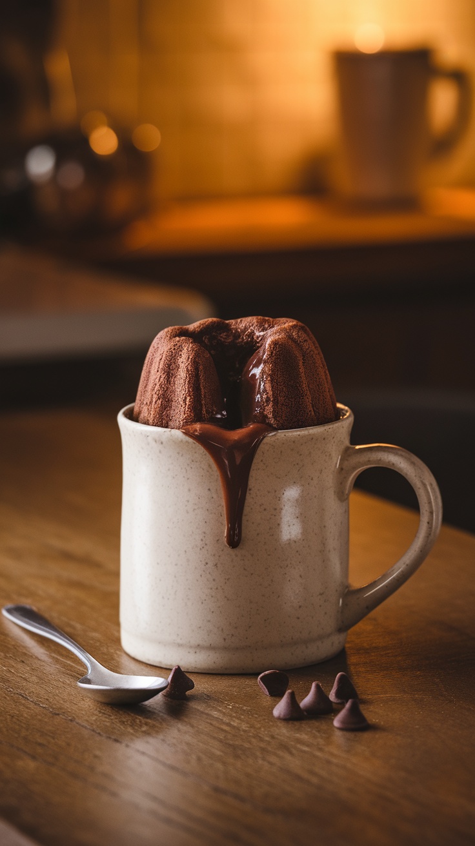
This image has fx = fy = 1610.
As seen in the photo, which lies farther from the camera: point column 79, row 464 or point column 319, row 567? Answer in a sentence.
Depth comparison of point column 79, row 464 and point column 319, row 567: the farther is point column 79, row 464.
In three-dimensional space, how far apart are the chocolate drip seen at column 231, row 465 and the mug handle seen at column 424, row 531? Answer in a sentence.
The estimated distance from the mug handle seen at column 424, row 531 to the chocolate drip seen at column 231, row 465 is 8.2 cm.
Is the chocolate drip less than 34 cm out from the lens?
no
